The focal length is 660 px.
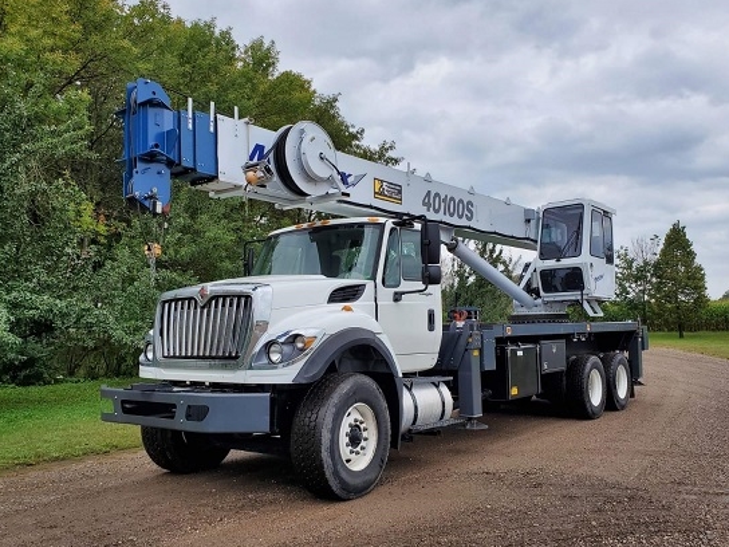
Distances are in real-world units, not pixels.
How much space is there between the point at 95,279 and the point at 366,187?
6.93 m

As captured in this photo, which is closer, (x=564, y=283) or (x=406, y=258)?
(x=406, y=258)

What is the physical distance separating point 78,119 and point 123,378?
8.22m

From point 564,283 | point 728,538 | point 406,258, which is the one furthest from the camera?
point 564,283

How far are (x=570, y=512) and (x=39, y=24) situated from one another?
59.1 feet

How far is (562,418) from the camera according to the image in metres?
10.8

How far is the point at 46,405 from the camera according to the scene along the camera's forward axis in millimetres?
13307

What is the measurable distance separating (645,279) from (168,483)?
147ft

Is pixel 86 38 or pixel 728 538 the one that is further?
pixel 86 38

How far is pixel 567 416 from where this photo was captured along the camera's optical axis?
35.7 ft

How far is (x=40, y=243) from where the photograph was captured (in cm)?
1270

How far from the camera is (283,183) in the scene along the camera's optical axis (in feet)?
25.4

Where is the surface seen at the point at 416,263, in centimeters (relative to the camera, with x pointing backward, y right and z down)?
(-736, 57, -11)

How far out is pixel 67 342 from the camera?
1408cm

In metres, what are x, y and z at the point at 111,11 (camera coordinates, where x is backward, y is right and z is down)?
(-19.78, -7.47, -7.74)

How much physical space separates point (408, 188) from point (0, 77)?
11.1m

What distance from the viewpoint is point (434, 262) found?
713 cm

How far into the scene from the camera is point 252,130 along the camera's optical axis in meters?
7.67

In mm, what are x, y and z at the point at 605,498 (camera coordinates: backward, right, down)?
(-5772, 2107, 1967)

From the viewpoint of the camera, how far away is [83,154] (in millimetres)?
14068

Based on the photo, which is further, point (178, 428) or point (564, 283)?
point (564, 283)

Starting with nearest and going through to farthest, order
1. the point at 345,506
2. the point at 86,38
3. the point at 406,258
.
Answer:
the point at 345,506, the point at 406,258, the point at 86,38

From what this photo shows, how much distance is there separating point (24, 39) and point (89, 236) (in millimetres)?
5004
